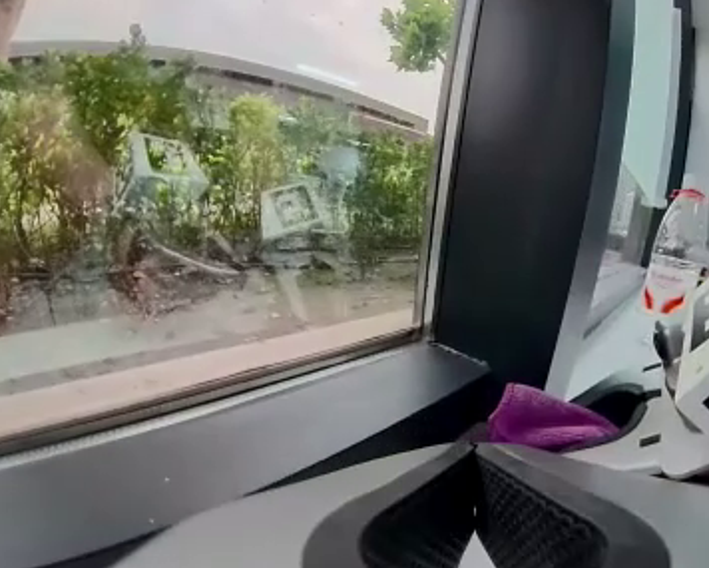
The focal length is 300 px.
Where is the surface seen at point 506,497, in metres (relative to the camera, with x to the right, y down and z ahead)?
(0.040, 0.064, 0.069)

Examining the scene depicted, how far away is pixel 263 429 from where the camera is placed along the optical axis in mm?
155

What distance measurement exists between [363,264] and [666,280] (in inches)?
18.19

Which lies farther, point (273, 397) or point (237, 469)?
point (273, 397)

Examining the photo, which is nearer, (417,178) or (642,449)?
(642,449)

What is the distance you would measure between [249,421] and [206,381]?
1.75 inches

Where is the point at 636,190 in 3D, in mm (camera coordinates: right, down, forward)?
(895, -341, 681)

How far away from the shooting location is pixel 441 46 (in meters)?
0.216

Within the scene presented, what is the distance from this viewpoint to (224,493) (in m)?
0.116

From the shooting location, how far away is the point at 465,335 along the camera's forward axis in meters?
0.229

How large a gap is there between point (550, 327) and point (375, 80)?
0.216 m

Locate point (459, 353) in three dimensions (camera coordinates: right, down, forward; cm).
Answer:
(8.3, 5.8, 23.3)

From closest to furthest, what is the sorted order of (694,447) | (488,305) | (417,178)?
1. (694,447)
2. (488,305)
3. (417,178)

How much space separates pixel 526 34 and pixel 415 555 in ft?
0.965

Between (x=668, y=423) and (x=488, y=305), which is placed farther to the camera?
(x=488, y=305)

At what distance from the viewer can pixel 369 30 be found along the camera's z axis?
0.620ft

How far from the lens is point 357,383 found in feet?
0.646

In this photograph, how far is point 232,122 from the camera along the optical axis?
170 millimetres

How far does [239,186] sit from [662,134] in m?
1.768

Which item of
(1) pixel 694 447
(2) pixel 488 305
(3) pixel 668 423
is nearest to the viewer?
(1) pixel 694 447

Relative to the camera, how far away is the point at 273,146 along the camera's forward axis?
0.609 feet

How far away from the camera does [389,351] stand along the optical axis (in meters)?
0.240

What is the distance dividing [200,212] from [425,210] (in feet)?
0.546
